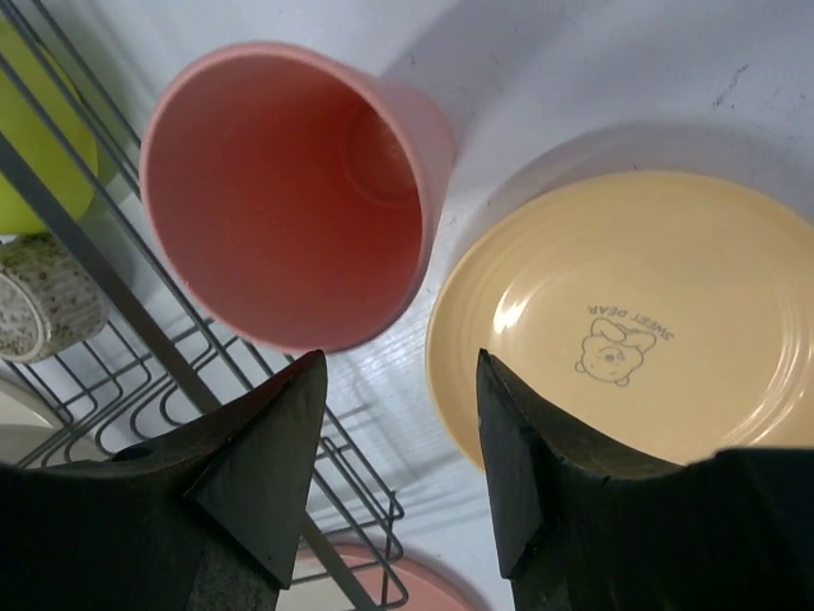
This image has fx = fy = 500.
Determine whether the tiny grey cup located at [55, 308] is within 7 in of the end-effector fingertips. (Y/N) N.
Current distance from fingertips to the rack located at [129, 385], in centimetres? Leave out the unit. 28.6
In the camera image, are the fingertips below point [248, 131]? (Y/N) Y.
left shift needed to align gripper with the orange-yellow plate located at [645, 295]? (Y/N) N.
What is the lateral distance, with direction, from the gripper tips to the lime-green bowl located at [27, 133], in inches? 6.9 left
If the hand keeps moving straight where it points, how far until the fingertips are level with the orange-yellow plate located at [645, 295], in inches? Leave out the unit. 3.2
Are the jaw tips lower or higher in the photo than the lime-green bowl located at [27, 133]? Lower.
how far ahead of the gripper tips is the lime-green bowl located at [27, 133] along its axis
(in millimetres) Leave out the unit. 123
